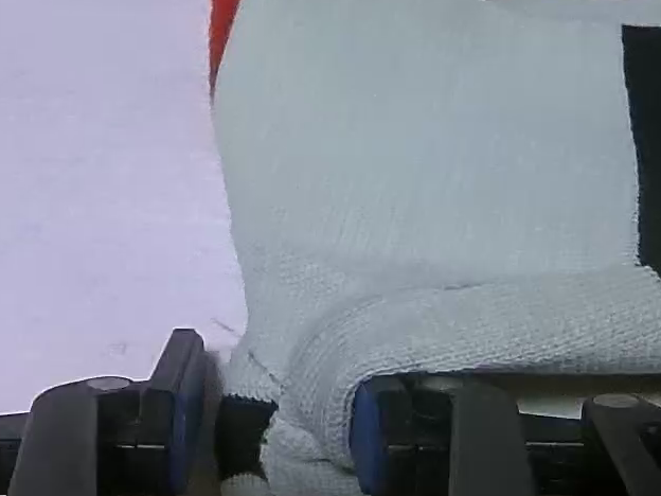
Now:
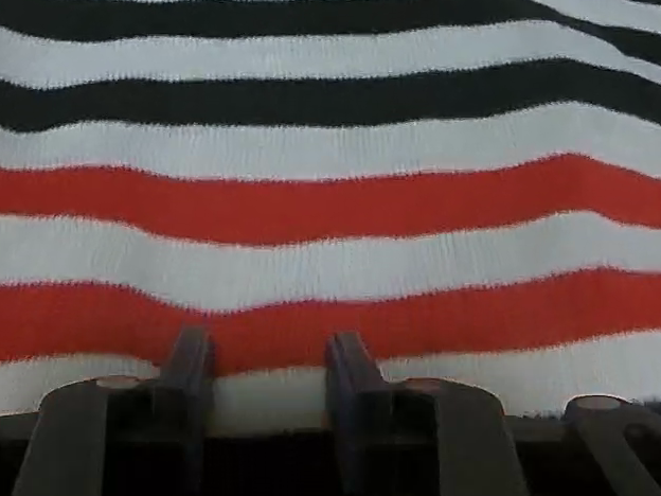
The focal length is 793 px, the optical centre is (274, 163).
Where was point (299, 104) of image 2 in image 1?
out of view
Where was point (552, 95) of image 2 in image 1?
out of view
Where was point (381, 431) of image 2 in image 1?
on the gripper
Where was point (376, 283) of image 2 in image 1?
out of view
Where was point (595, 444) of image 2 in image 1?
on the gripper
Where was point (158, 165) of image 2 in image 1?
out of view
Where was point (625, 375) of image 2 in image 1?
out of view
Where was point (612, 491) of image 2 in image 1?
on the gripper
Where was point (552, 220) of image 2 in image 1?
out of view
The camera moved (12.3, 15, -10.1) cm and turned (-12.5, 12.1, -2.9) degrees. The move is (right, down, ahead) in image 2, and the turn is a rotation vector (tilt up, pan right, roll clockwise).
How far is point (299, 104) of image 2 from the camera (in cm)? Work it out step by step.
Same point in image 1: out of view, so can't triangulate
Estimated depth ≈ 21.2 cm
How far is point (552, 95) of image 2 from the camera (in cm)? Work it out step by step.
Same point in image 1: out of view, so can't triangulate
Estimated depth ≈ 22.2 cm
